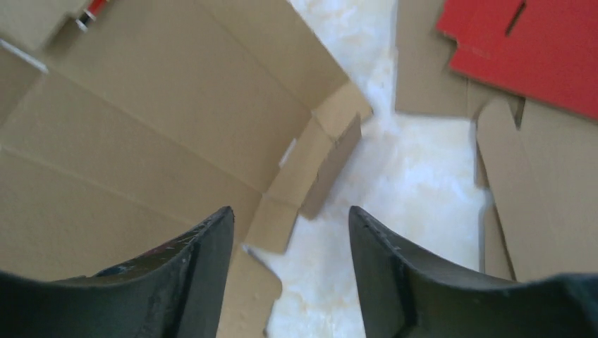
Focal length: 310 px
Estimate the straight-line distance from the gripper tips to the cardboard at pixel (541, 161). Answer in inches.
Roughly 7.6 inches
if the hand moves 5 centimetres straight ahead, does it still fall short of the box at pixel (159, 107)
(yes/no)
Yes
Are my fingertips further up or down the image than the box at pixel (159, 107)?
Down
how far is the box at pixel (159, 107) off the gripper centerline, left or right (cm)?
9.0 centimetres to the left
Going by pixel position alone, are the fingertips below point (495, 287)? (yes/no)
No
